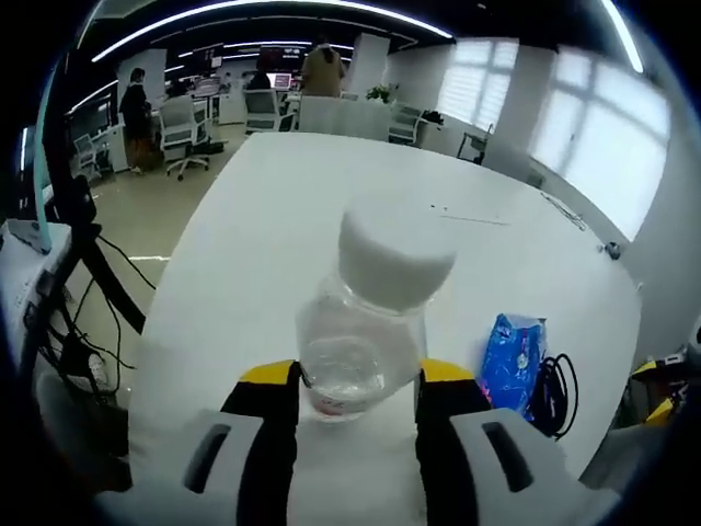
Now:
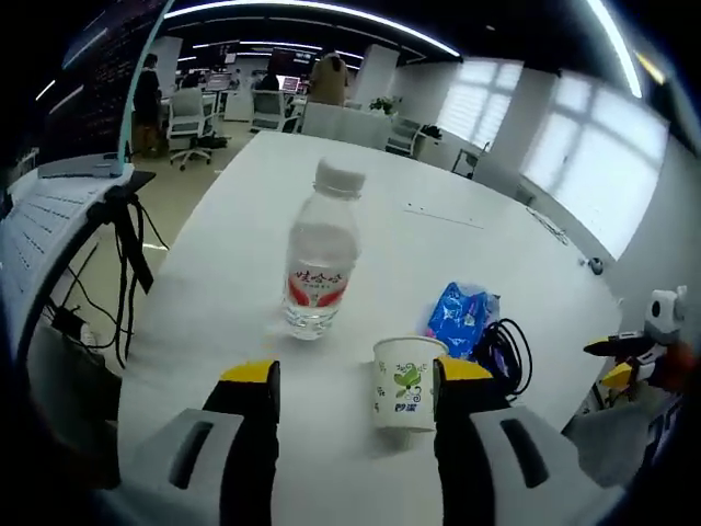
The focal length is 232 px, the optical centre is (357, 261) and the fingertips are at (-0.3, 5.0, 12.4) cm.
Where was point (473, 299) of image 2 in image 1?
[524, 333]
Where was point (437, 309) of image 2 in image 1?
[489, 351]
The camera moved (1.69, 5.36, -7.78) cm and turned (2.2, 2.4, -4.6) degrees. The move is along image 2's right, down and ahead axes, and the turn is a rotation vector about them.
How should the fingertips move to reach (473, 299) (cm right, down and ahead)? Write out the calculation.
Same point in image 1: (524, 333)
Lens distortion: too large to triangulate
Depth by eye ≈ 29.2 cm
Right of the camera ≈ 16.3 cm
Down from the camera ≈ 5.3 cm
From the fingertips = (right, down, depth) - fingertips = (16.3, 5.3, 29.2) - (-0.3, 5.0, 12.4) = (16.6, 0.3, 16.8) cm
Between the fingers? no
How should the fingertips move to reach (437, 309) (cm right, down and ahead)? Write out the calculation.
Same point in image 1: (489, 351)
Lens distortion: too large to triangulate
Depth by eye ≈ 28.2 cm
Right of the camera ≈ 10.4 cm
Down from the camera ≈ 6.2 cm
From the fingertips = (right, down, depth) - fingertips = (10.4, 6.2, 28.2) - (-0.3, 5.0, 12.4) = (10.7, 1.2, 15.8) cm
Between the fingers? no
